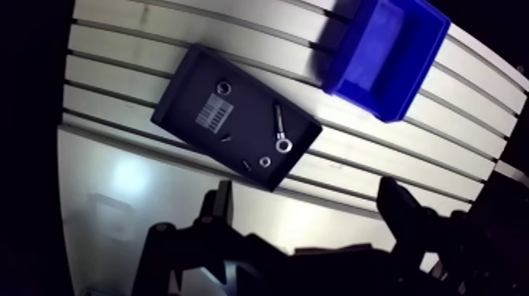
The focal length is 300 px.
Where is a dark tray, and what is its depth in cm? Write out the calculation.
Pixel: (183, 98)
Opposite edges: (171, 78), (299, 159)
Size in the image = √((299 − 171)² + (159 − 78)²) = 151 px
Physical size ≈ 21.0 cm
Distance = focal length × physical size / size in the image = 300 × 21.0 / 151 = 41.7 cm
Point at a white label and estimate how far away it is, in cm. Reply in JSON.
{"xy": [210, 114], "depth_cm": 42.7}
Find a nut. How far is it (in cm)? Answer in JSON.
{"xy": [223, 86], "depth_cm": 40.7}
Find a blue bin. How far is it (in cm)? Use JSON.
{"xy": [385, 56], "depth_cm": 38.7}
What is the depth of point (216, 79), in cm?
40.6
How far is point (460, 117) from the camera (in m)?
0.42
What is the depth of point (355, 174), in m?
0.47
